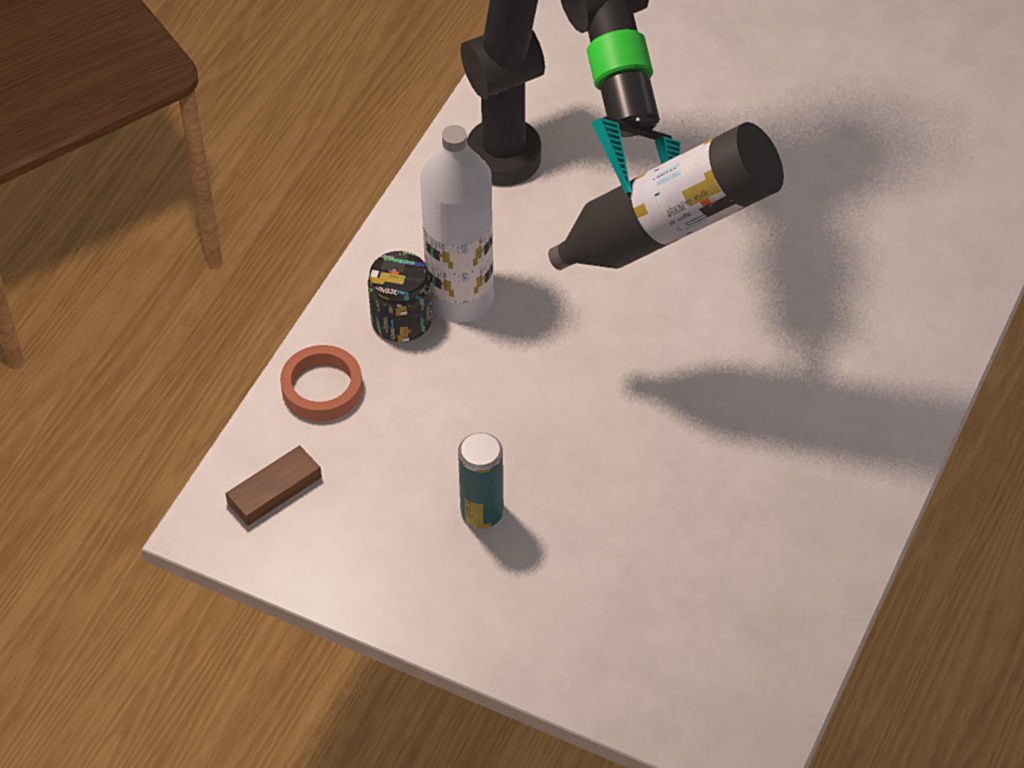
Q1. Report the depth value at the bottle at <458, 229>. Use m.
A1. Looking through the camera, the bottle at <458, 229> is about 2.93 meters away.

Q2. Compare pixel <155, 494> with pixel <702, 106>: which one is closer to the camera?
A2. Between pixel <155, 494> and pixel <702, 106>, the one more in the foreground is pixel <702, 106>.

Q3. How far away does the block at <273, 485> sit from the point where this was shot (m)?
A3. The image puts the block at <273, 485> at a depth of 2.90 meters.

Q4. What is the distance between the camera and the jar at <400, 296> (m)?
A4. Relative to the camera, the jar at <400, 296> sits at a depth of 2.99 meters.

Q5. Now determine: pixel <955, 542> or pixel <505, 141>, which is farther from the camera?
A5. Comparing pixel <505, 141> and pixel <955, 542>, the more distant object is pixel <955, 542>.

